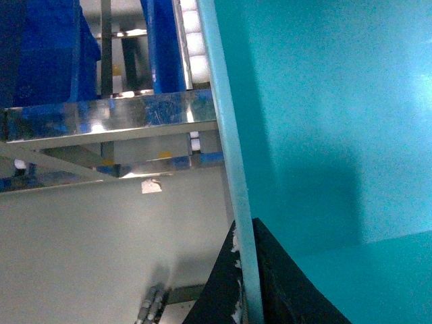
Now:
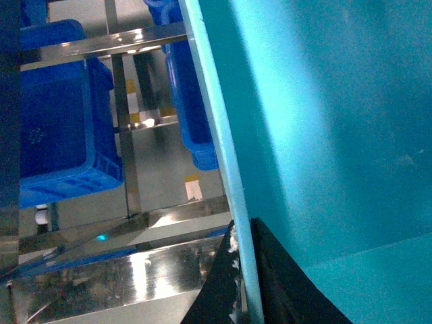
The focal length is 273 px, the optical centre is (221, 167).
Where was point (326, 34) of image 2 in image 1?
out of view
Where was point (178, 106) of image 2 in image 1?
[153, 66]
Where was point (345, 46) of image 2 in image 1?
out of view
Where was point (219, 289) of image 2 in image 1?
on the gripper
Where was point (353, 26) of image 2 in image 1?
out of view
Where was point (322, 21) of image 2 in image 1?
out of view
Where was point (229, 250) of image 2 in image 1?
on the gripper
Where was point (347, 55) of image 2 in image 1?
out of view
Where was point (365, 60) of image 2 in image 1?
out of view
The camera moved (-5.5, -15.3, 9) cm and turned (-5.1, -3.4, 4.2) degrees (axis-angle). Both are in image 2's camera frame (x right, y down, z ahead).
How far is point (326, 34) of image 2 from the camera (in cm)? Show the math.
In image 1: out of view, so can't triangulate
Depth ≈ 18.3 cm
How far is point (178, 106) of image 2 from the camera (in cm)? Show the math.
In image 1: (153, 66)
Lens distortion: small
Corrected for the turn = (153, 66) rotated by (5.1, 3.4, -4.2) degrees = (160, 44)
Parallax in y = 44 − 106 = -62 px
Pixels from centre = 44 − 167 = -123 px
Depth = (focal length × move down − pixels from centre × move ahead) / parallax = (273 × (-15.3) − (-123) × 9) / (-62) = (-4176.9 − (-1107)) / (-62) = -3069.9 / (-62) = 49.5 cm
